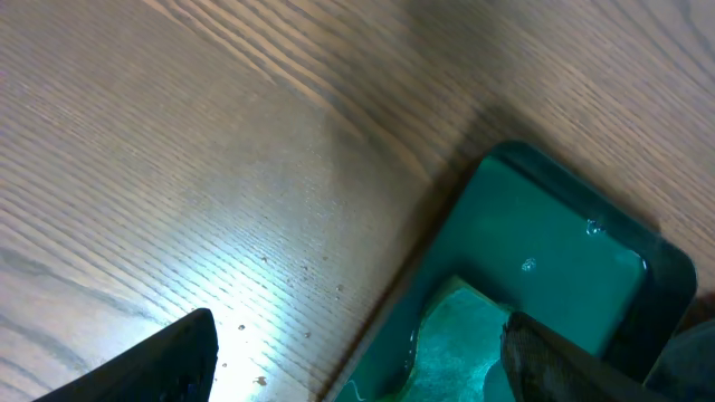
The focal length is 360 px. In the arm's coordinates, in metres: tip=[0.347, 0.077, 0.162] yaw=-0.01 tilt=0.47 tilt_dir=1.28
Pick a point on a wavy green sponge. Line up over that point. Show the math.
Wavy green sponge: pixel (458, 334)
Spot straight below the gripper: (326, 246)
Offset right in the picture ≈ 0.091 m
Offset up in the picture ≈ -0.058 m
Picture right, in the arm's axes = (cos(yaw), sin(yaw)) = (cos(-0.01), sin(-0.01)) = (1.000, -0.010)
Picture up, in the arm's axes = (-sin(yaw), cos(yaw)) = (0.010, 1.000)
Move = offset right × picture right + offset up × picture up = 0.091 × (1.000, -0.010) + (-0.058) × (0.010, 1.000) = (0.090, -0.059) m
Goal = tip + move = (0.347, 0.077) + (0.090, -0.059) = (0.437, 0.018) m
Length of the move = √(0.090² + (-0.059)²) = 0.108 m
Lined up already (within 0.02 m)? 0.108 ≥ 0.02, so no
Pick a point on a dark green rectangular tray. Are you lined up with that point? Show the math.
Dark green rectangular tray: pixel (547, 245)
Spot straight below the gripper: (326, 246)
Offset right in the picture ≈ 0.174 m
Offset up in the picture ≈ 0.000 m
Picture right, in the arm's axes = (cos(yaw), sin(yaw)) = (cos(-0.01), sin(-0.01)) = (1.000, -0.010)
Picture up, in the arm's axes = (-sin(yaw), cos(yaw)) = (0.010, 1.000)
Move = offset right × picture right + offset up × picture up = 0.174 × (1.000, -0.010) + 0.000 × (0.010, 1.000) = (0.174, -0.002) m
Goal = tip + move = (0.347, 0.077) + (0.174, -0.002) = (0.521, 0.075) m
Length of the move = √(0.174² + (-0.002)²) = 0.174 m
Lined up (within 0.02 m)? 0.174 ≥ 0.02, so no
